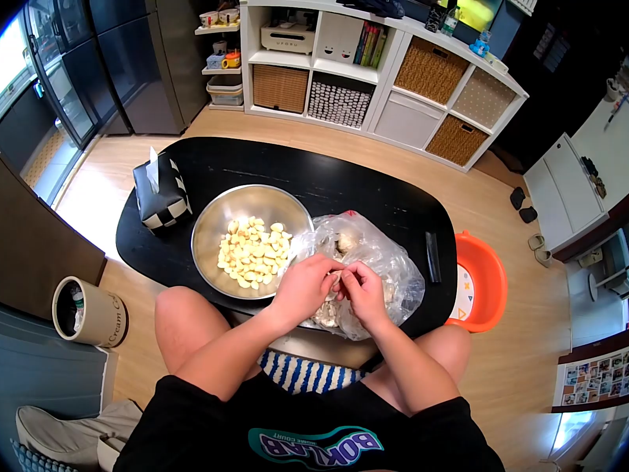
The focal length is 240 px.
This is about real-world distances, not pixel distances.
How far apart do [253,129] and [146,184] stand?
961mm

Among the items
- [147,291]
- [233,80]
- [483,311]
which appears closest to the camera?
[483,311]

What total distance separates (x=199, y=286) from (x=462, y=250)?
882 millimetres

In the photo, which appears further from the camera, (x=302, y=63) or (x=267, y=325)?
(x=302, y=63)

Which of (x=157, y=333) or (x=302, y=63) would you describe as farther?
(x=302, y=63)

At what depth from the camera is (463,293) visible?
2.578ft

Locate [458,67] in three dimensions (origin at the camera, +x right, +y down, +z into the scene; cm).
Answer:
(73.3, -86.2, 83.5)

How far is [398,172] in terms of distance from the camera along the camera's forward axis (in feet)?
4.267

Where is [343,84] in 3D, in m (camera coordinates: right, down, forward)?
(0.156, -0.812, 1.103)

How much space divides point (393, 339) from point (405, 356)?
0.038 meters

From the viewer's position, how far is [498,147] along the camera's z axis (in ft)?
5.202

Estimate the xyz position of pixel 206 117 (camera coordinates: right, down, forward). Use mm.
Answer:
(-688, -772, 1308)

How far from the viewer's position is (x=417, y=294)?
469 mm

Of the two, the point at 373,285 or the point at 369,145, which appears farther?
the point at 369,145

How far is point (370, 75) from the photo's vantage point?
1071 mm

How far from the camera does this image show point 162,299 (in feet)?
1.234

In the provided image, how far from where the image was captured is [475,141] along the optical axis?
1.191 meters

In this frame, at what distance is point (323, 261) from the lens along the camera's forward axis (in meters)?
0.372

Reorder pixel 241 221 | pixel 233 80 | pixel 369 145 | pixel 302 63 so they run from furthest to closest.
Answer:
pixel 233 80
pixel 369 145
pixel 302 63
pixel 241 221

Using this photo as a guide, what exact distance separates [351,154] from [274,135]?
0.443 meters

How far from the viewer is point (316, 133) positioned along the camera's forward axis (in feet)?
4.299

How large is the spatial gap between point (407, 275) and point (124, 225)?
28.37 inches

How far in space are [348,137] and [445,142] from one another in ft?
2.008
